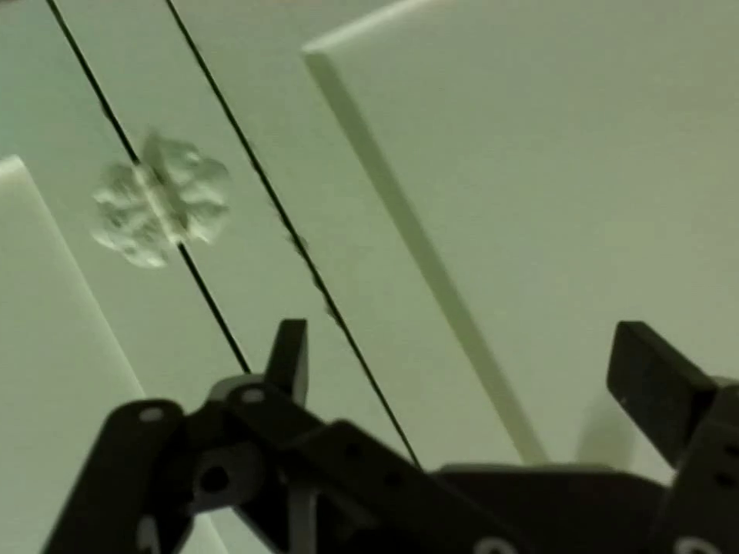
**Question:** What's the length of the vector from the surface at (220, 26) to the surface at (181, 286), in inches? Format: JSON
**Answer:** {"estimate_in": 5.0}

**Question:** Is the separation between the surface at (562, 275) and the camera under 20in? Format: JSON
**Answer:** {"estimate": true}

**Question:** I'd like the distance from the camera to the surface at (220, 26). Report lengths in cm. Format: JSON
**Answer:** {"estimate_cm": 27.2}

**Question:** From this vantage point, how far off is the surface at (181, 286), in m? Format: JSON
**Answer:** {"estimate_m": 0.263}

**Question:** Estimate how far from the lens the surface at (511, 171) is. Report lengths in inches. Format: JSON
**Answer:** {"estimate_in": 12.0}

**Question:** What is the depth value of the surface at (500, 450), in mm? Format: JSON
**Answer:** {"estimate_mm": 292}

